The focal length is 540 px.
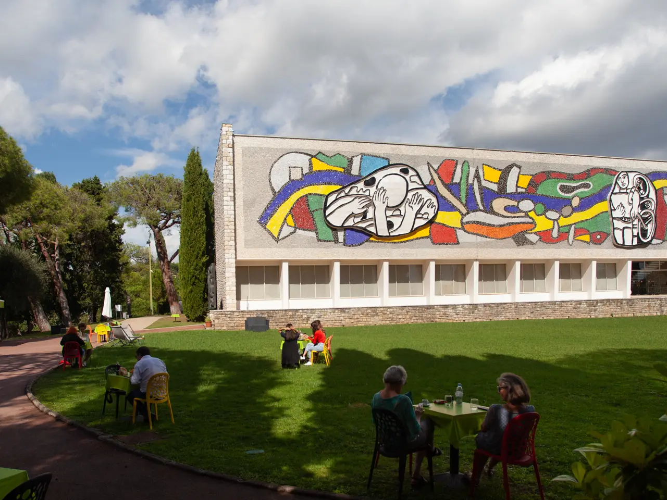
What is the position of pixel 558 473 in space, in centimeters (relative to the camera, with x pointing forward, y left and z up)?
(556, -228, -226)

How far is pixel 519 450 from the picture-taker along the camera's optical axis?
4.95 meters

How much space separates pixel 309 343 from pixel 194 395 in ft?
13.7

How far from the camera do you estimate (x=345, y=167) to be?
93.3 ft

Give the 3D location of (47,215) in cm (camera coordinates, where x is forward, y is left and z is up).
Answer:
(3655, 1956, 234)

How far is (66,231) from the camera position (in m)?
37.5

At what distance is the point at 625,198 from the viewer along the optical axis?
34.1 meters

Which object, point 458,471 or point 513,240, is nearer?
point 458,471

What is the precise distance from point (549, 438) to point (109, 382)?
666cm

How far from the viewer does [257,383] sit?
11.1 m

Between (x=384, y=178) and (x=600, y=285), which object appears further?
(x=600, y=285)

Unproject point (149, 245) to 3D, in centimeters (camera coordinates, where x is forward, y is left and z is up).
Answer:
(4804, 1645, 44)

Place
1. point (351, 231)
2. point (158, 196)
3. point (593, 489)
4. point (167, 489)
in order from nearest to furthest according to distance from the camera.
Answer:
1. point (593, 489)
2. point (167, 489)
3. point (351, 231)
4. point (158, 196)

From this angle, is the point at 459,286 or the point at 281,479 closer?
the point at 281,479

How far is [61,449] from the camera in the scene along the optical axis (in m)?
7.02

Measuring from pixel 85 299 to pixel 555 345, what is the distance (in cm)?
3845

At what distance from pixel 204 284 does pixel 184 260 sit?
6.47ft

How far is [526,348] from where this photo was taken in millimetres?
15741

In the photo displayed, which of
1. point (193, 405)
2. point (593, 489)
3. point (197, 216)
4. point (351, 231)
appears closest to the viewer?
point (593, 489)

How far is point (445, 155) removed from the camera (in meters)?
30.2

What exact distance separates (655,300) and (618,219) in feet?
17.4

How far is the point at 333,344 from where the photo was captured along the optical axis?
18.3 meters

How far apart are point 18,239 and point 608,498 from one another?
1721 inches
